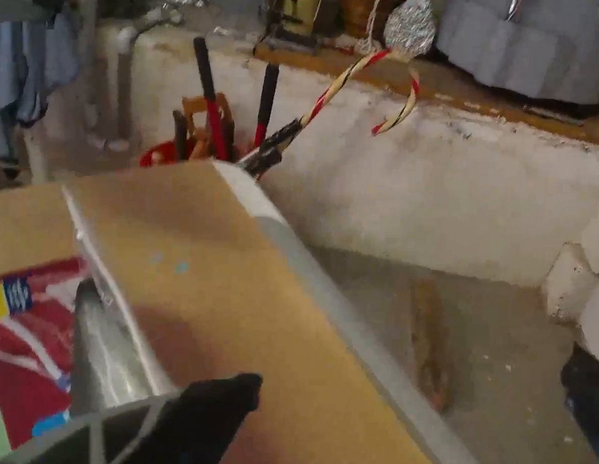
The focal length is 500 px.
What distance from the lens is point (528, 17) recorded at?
124.8 cm

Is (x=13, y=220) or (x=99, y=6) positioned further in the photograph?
(x=99, y=6)

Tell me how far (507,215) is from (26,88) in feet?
4.416

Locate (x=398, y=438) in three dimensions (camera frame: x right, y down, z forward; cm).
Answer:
(6.4, 14.2, 32.4)

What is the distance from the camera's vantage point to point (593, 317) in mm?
1423

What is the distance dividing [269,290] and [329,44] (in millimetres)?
1242

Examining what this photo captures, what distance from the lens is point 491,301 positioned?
5.209ft

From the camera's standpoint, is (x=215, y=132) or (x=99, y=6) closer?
(x=215, y=132)

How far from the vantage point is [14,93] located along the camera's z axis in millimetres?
1153

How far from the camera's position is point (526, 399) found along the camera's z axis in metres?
1.282

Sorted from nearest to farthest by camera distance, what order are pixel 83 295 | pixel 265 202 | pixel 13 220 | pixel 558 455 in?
pixel 83 295 → pixel 13 220 → pixel 265 202 → pixel 558 455

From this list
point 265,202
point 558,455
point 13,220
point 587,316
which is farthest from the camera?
point 587,316

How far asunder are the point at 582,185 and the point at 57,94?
5.179 ft

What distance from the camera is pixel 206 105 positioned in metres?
1.349

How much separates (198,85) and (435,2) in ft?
2.713

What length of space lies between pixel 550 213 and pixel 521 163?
22.0 centimetres

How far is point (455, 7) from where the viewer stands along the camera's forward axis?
1438mm

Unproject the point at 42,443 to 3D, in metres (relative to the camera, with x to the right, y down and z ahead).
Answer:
(-0.042, 0.033, 0.079)

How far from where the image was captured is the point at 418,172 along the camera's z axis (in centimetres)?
145.7

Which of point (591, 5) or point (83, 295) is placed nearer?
point (83, 295)

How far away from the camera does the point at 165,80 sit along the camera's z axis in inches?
56.18

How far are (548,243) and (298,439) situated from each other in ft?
4.832

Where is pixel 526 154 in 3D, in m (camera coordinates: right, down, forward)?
(0.655, -0.240, 1.370)
